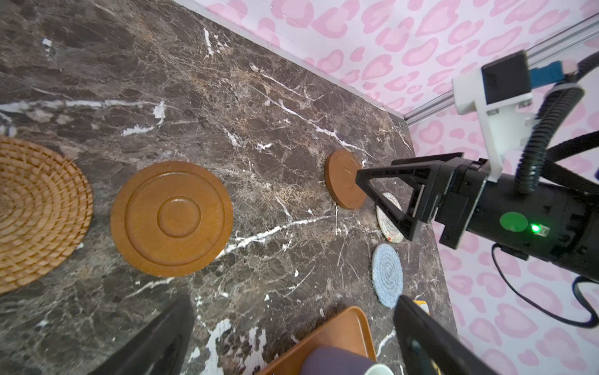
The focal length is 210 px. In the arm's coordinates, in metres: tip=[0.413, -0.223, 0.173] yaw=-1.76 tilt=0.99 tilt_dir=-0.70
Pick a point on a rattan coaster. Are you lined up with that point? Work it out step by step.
Rattan coaster: at (46, 201)
Where the gripper would land if it went straight down: (194, 287)
Error right in the image ≈ -0.120 m
Error up in the image ≈ 0.064 m
Image right, in the arm's axes = (cos(yaw), sin(yaw)) = (cos(-1.76), sin(-1.76)) = (-0.188, -0.982)
Image up, in the arm's axes = (-sin(yaw), cos(yaw)) = (0.982, -0.188)
Move = error right * image right + error up * image up = -0.120 * (-0.188, -0.982) + 0.064 * (0.982, -0.188) = (0.085, 0.106) m
New position = tip + move = (0.413, -0.223) + (0.085, 0.106) = (0.498, -0.117) m
Length of the move = sqrt(0.085^2 + 0.106^2) = 0.136 m
Lined up (within 0.02 m)? 0.136 >= 0.02, so no
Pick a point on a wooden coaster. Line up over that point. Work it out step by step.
Wooden coaster: at (171, 216)
Where the gripper would land if it went straight down: (194, 287)
Error right in the image ≈ -0.032 m
Error up in the image ≈ 0.063 m
Image right, in the arm's axes = (cos(yaw), sin(yaw)) = (cos(-1.76), sin(-1.76)) = (-0.188, -0.982)
Image up, in the arm's axes = (-sin(yaw), cos(yaw)) = (0.982, -0.188)
Move = error right * image right + error up * image up = -0.032 * (-0.188, -0.982) + 0.063 * (0.982, -0.188) = (0.068, 0.020) m
New position = tip + move = (0.413, -0.223) + (0.068, 0.020) = (0.481, -0.203) m
Length of the move = sqrt(0.068^2 + 0.020^2) = 0.071 m
Lined up to begin with (within 0.02 m)? 0.071 >= 0.02, so no
